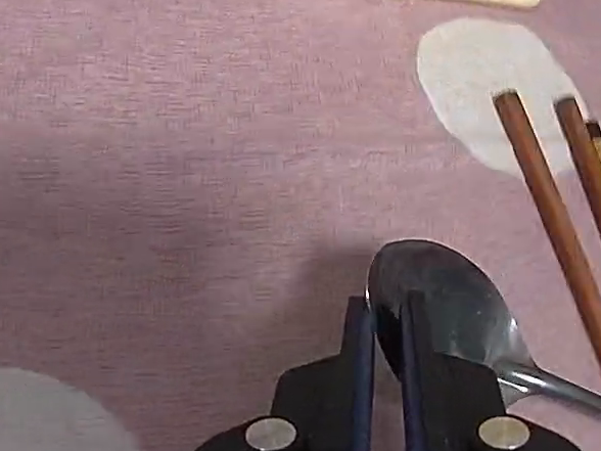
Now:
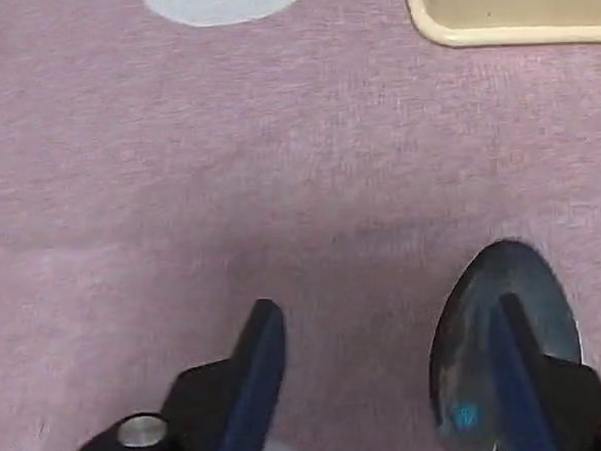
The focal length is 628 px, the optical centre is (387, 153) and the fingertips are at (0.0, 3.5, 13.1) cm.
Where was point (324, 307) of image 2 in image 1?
[111, 238]
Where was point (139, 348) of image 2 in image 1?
out of view
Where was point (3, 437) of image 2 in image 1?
out of view
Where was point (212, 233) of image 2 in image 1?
out of view
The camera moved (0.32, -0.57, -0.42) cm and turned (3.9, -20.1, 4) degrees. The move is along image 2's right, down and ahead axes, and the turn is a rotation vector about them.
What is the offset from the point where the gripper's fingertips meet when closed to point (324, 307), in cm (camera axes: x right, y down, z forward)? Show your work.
In image 1: (111, 238)
Lens distortion: too large to triangulate
Estimated depth ≈ 15.3 cm
Right of the camera = (x − centre x) × depth ÷ focal length = (324 − 387) × 15.3 ÷ 628 = -1.5 cm
Down from the camera = (y − centre y) × depth ÷ focal length = (307 − 153) × 15.3 ÷ 628 = 3.8 cm
Offset = (right, down, depth) − fingertips = (-1.5, 3.8, 15.3) − (0.0, 3.5, 13.1) = (-1.5, 0.3, 2.2) cm
Between the fingers? no
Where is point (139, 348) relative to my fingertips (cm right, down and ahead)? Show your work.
In image 1: out of view, so can't triangulate
Estimated depth ≈ 14.3 cm
Right of the camera ≈ -6.2 cm
Down from the camera ≈ 4.9 cm
Offset = (right, down, depth) − fingertips = (-6.2, 4.9, 14.3) − (0.0, 3.5, 13.1) = (-6.2, 1.4, 1.2) cm
Between the fingers? no
